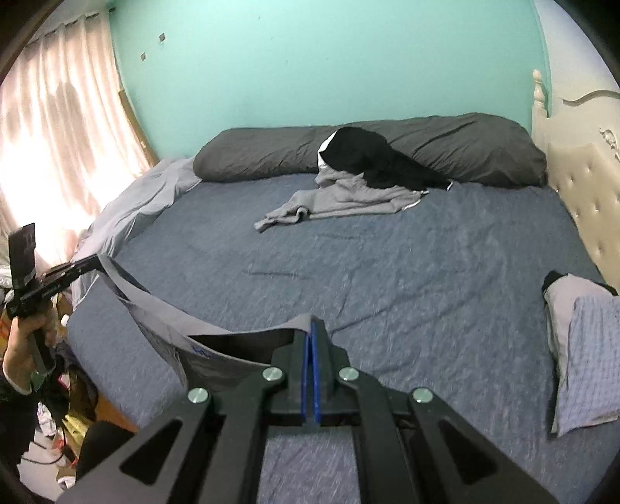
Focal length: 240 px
Please verify whether the lens is less than 230 cm from the surface at 219,70. -> yes
The surface at 355,89 vs the surface at 473,207: how much deeper into the scene is the first? No need to be exact. -> 26 cm
Estimate the distance between the camera and the surface at 123,192. No need to be exact. -> 125 cm
